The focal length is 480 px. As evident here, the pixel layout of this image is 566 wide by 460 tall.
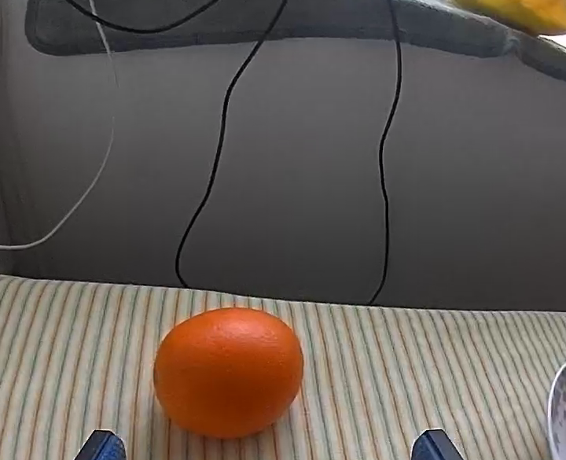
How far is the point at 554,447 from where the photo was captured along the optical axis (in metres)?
0.214

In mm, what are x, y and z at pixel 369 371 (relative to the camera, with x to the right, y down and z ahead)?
(54, 85, 283)

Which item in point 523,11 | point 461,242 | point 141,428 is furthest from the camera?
point 461,242

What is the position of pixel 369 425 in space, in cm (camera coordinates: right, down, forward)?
(4.9, 10.7, 25.0)

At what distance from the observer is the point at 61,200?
1.457 feet

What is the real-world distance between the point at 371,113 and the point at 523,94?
0.161 meters

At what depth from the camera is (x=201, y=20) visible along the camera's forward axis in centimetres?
36.3

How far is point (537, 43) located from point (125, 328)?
1.443ft

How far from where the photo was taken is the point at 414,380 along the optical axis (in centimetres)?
28.2

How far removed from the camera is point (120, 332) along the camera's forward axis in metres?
0.275

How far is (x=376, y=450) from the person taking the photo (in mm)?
237

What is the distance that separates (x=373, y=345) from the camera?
0.301 metres

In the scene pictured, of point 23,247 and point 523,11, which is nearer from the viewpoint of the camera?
point 523,11

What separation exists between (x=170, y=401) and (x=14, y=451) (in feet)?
0.295

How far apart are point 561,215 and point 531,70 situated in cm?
19.5

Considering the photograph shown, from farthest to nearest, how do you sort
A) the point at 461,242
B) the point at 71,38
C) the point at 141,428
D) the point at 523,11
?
the point at 461,242
the point at 523,11
the point at 71,38
the point at 141,428

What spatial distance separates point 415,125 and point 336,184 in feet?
0.314

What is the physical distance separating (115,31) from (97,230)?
0.203m

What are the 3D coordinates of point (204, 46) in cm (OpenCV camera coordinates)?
(-6.3, -15.4, 37.8)

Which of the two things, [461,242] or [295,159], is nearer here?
[295,159]

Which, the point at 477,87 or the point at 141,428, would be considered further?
the point at 477,87

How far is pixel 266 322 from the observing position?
0.759ft

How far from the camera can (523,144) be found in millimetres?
460
